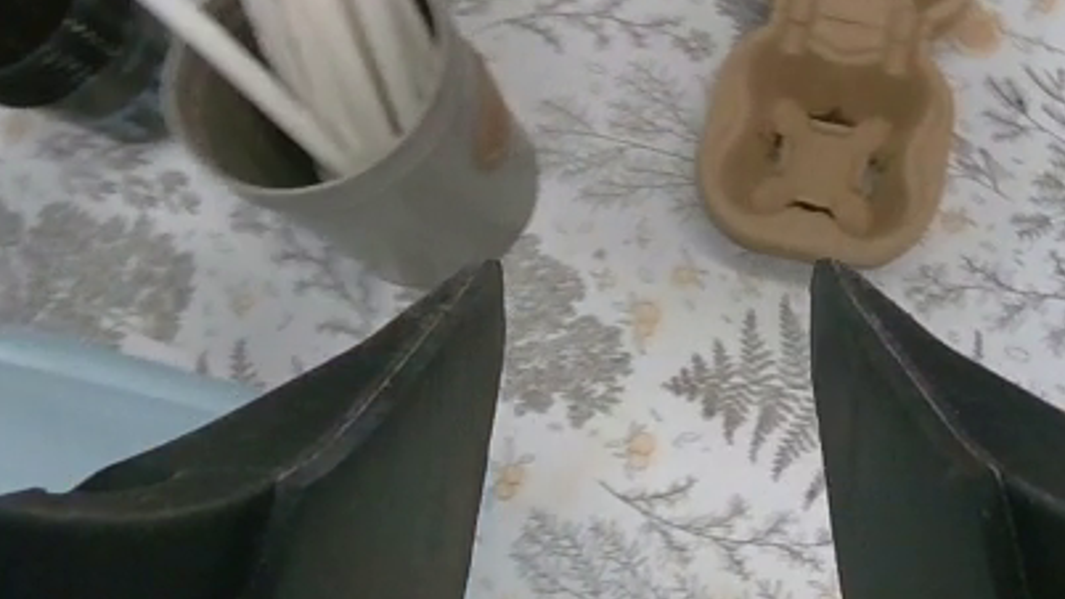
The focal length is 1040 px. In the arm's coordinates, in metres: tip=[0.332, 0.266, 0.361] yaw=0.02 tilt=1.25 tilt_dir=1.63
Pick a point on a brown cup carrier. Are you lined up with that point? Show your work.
Brown cup carrier: at (830, 128)
Spot straight below the gripper: (754, 476)
Offset right in the image ≈ 0.041 m
Offset up in the image ≈ 0.155 m
Image right, in the arm's axes = (cos(yaw), sin(yaw)) = (cos(0.02), sin(0.02)) = (1.000, 0.020)
Image up, in the arm's axes = (-sin(yaw), cos(yaw)) = (-0.020, 1.000)
Move = offset right * image right + offset up * image up = 0.041 * (1.000, 0.020) + 0.155 * (-0.020, 1.000) = (0.038, 0.156) m
Goal = tip + move = (0.332, 0.266) + (0.038, 0.156) = (0.370, 0.422) m
Length of the move = sqrt(0.038^2 + 0.156^2) = 0.161 m
Lined up (within 0.02 m)? 0.161 >= 0.02, so no
